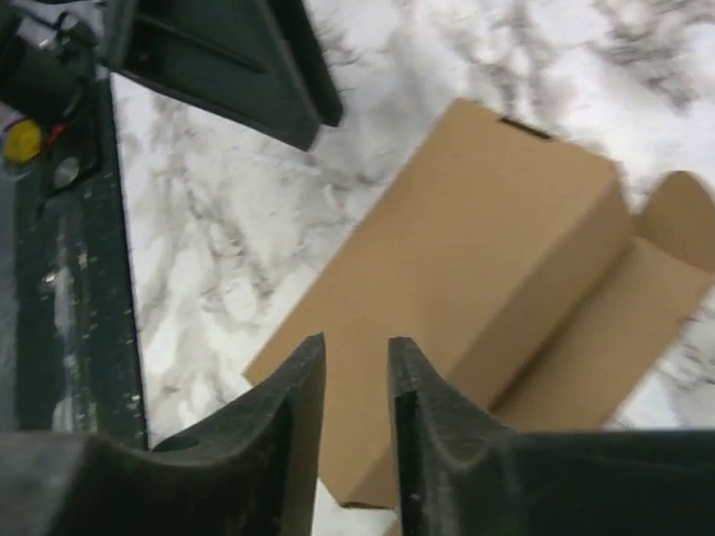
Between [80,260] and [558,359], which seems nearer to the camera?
[558,359]

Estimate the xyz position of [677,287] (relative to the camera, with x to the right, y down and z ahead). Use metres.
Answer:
(0.152, 0.009, 0.230)

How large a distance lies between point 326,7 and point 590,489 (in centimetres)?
42.7

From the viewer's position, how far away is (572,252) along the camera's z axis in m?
0.209

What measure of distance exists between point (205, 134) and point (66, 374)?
8.56 inches

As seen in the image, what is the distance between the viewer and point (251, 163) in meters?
0.379

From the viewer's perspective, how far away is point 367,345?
0.230 meters

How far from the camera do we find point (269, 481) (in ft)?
0.245

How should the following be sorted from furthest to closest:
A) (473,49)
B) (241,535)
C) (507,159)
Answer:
(473,49) → (507,159) → (241,535)

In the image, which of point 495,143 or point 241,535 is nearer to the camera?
point 241,535

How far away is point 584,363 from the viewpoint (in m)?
0.238

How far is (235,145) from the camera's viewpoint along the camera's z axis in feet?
1.287

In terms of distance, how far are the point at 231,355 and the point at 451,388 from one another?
25.7 cm

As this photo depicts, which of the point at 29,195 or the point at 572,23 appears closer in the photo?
the point at 572,23

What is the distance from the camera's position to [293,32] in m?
0.276

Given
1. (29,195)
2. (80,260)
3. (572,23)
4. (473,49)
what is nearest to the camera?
(572,23)

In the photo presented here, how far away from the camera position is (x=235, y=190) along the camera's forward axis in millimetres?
378

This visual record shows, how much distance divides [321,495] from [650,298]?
0.201 metres

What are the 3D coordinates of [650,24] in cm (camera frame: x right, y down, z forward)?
(16.5, -13.7, 27.6)

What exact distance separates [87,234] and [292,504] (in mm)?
418

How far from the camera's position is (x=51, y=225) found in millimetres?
462

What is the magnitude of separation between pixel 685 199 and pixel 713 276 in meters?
0.040

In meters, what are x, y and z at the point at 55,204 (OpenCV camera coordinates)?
(-0.277, -0.058, 0.471)
